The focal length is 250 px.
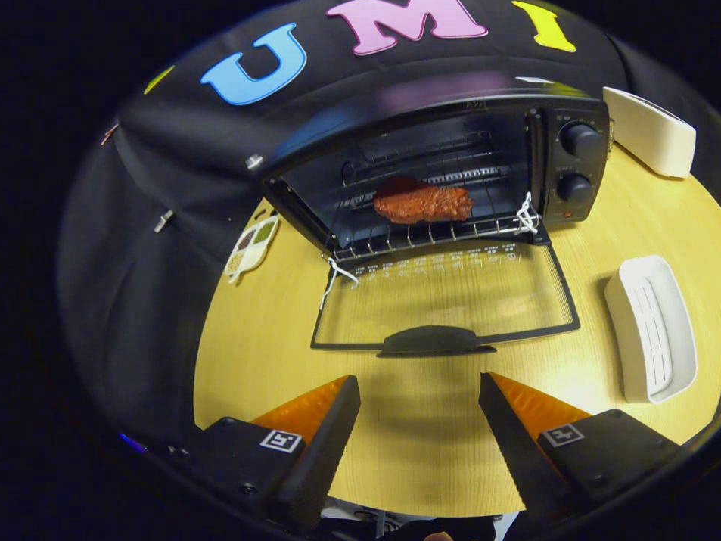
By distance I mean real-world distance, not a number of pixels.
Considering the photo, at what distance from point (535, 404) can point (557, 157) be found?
0.209 meters

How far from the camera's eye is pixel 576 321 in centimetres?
15.4

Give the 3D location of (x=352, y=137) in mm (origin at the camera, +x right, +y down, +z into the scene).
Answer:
(-12, -117, 166)

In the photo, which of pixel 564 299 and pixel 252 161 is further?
pixel 252 161

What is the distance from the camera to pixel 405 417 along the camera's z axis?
0.198 metres

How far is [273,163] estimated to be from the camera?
19.8cm

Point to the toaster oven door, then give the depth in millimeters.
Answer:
[446,296], 243 millimeters

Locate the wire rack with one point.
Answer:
[423, 234]

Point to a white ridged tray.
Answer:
[651,330]

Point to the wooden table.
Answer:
(423, 444)

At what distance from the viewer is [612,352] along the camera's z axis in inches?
4.68

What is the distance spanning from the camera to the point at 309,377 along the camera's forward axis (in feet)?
0.928

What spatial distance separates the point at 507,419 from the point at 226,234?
96.6 cm

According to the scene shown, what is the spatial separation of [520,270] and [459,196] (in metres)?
0.107

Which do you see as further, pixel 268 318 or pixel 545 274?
pixel 268 318

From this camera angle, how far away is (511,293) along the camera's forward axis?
0.207 m

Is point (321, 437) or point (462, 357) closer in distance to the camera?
point (321, 437)

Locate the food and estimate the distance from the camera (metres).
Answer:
(423,202), 0.235 metres

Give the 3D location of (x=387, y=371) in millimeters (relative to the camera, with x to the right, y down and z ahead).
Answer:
(24, 119, 234)

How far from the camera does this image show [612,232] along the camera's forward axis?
17.6cm

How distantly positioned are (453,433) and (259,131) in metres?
0.843

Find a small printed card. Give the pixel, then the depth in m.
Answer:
(254, 245), 0.508 m

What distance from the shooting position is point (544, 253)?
20.7 cm
